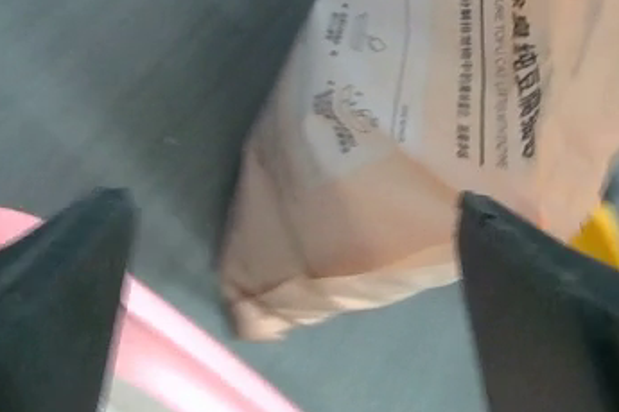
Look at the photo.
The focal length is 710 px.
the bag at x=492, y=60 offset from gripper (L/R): right: 7.6 cm
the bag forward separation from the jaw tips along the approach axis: 11.2 cm
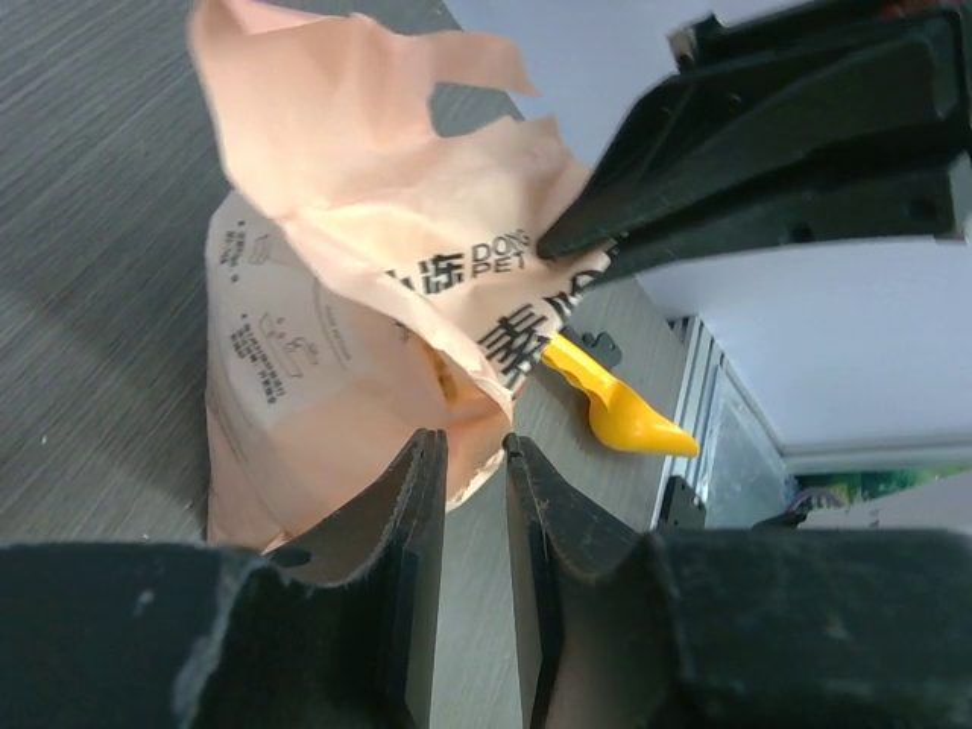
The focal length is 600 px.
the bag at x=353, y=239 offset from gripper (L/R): left: 3.6 cm
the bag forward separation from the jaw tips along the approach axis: 6.0 cm
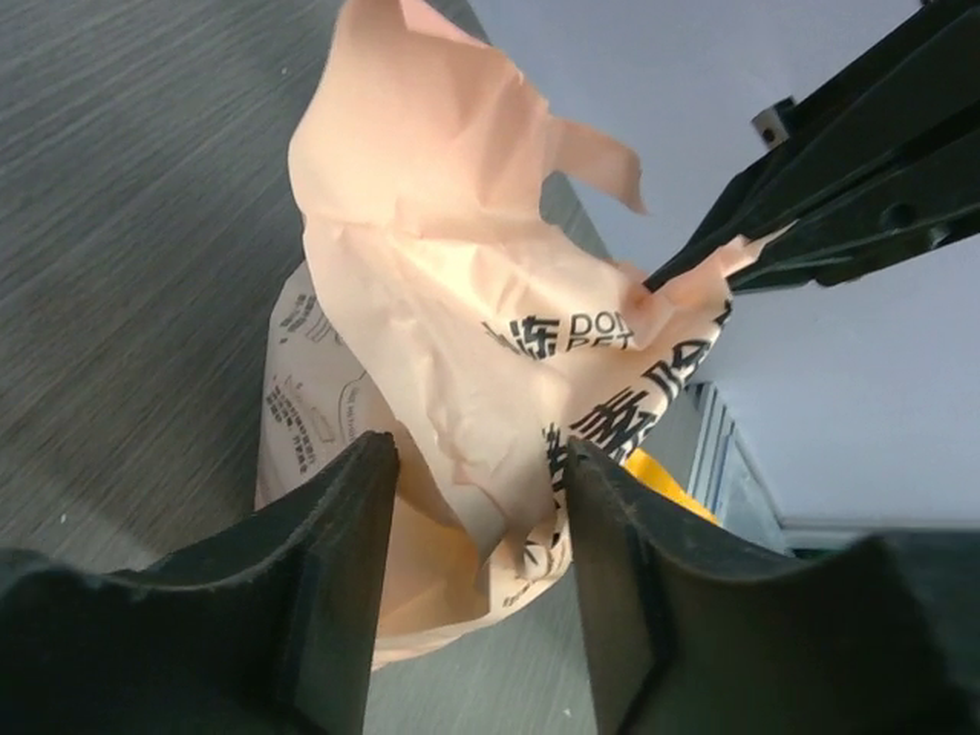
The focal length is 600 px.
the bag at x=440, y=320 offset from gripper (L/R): left: 0.8 cm
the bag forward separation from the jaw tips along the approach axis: 1.8 cm
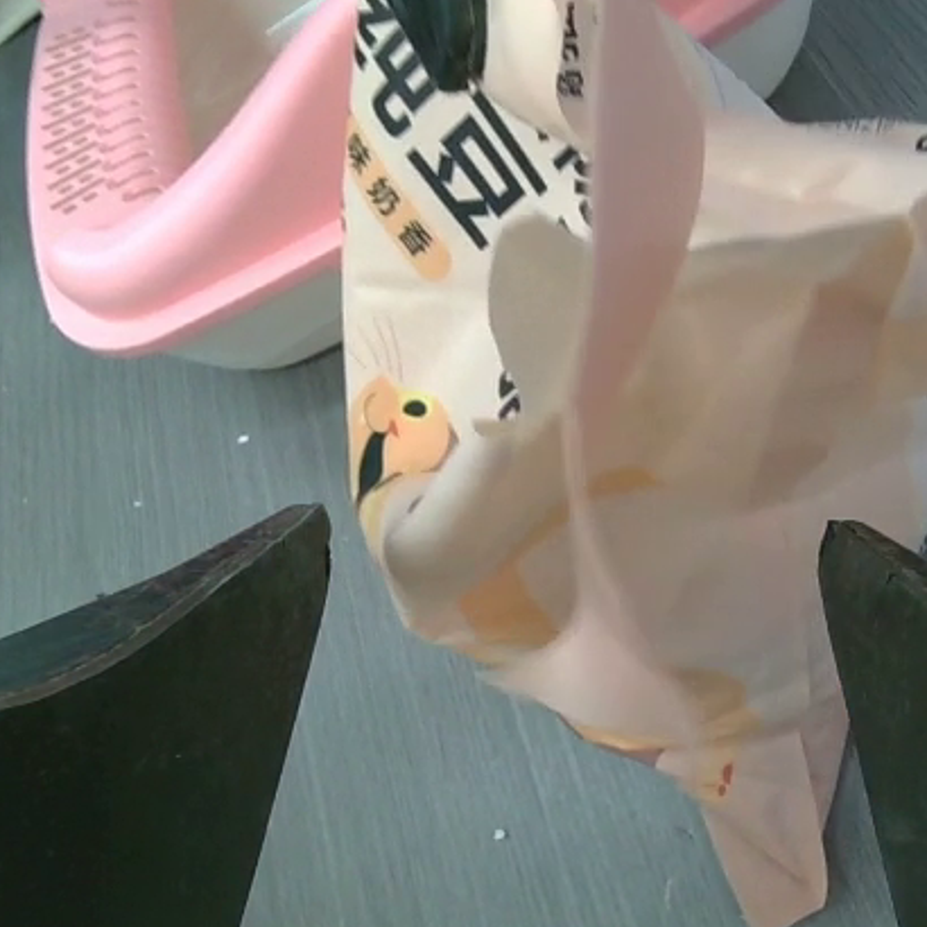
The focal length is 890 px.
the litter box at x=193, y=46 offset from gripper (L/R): left: 20.4 cm
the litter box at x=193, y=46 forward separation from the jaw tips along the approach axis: 36.4 cm
